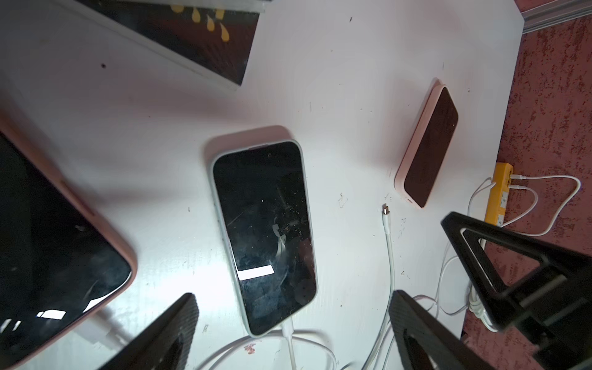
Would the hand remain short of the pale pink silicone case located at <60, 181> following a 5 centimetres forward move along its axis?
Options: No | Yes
No
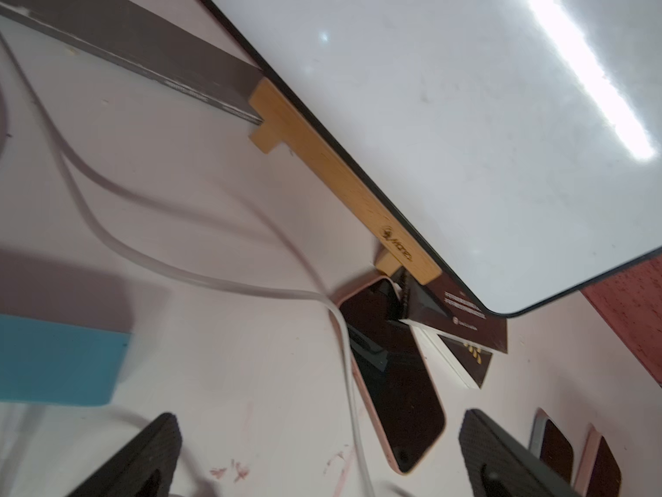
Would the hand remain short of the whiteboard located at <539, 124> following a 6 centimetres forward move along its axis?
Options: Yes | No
Yes
